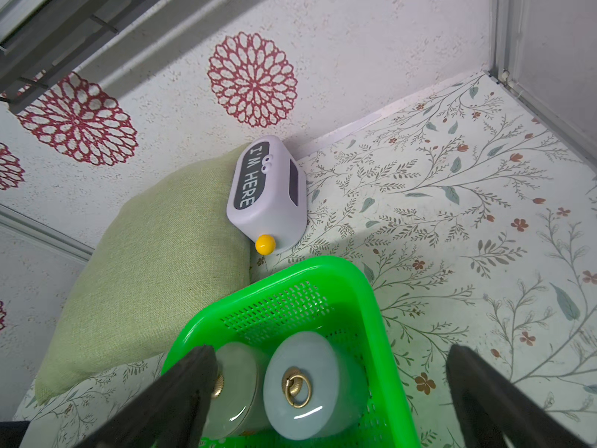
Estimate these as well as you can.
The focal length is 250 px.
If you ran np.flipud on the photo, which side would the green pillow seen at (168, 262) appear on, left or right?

Left

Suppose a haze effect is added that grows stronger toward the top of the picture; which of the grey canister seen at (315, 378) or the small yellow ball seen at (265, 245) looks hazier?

The small yellow ball

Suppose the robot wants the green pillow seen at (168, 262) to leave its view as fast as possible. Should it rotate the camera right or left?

Right

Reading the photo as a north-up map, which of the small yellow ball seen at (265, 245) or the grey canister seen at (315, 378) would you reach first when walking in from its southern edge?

The grey canister

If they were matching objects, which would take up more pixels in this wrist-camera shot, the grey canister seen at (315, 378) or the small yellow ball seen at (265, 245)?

The grey canister

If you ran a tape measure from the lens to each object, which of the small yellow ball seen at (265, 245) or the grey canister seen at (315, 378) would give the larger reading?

The small yellow ball

